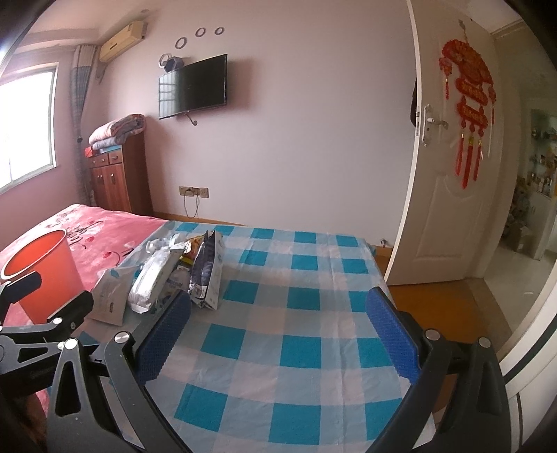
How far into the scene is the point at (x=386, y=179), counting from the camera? 134.8 cm
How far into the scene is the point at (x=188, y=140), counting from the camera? 160.8 cm
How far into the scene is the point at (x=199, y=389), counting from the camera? 20.0 cm
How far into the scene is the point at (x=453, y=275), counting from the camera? 113.3 cm
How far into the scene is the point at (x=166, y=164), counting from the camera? 177.2 cm
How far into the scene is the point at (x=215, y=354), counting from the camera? 25.2 cm
